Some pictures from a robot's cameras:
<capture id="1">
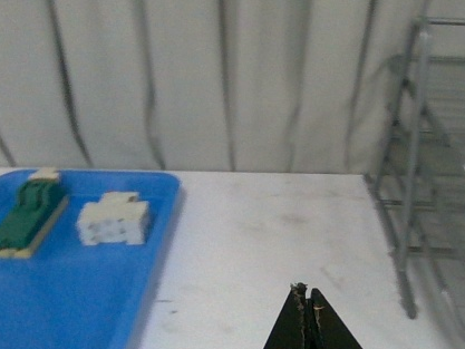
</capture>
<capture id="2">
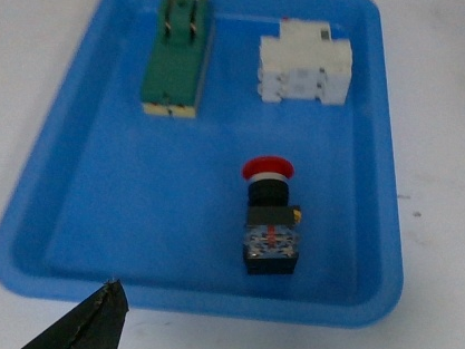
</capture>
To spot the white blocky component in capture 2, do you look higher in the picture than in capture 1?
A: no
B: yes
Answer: B
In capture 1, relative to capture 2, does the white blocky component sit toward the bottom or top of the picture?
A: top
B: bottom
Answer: B
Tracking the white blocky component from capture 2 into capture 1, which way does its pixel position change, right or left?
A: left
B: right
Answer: A
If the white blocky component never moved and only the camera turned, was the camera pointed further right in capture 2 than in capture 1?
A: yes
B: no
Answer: B
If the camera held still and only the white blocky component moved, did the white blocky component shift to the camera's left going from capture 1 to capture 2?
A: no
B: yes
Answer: A
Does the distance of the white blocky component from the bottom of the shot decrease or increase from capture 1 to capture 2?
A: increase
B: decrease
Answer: A
